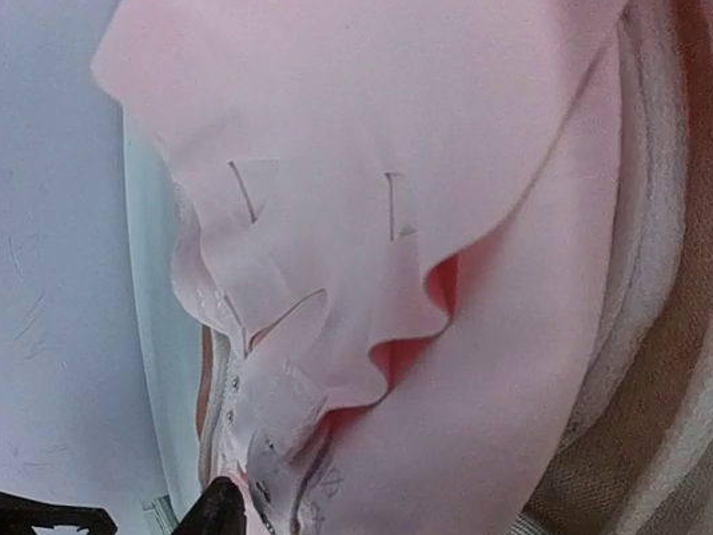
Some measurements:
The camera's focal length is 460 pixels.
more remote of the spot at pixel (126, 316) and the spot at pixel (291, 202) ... The spot at pixel (126, 316).
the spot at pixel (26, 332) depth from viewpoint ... 360 millimeters.
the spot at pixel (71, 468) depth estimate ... 410 millimeters.
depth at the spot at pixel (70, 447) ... 406 millimeters.
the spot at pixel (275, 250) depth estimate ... 106 millimeters.
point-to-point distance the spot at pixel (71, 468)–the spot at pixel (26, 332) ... 171 millimeters.
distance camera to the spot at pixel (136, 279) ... 393 millimeters.
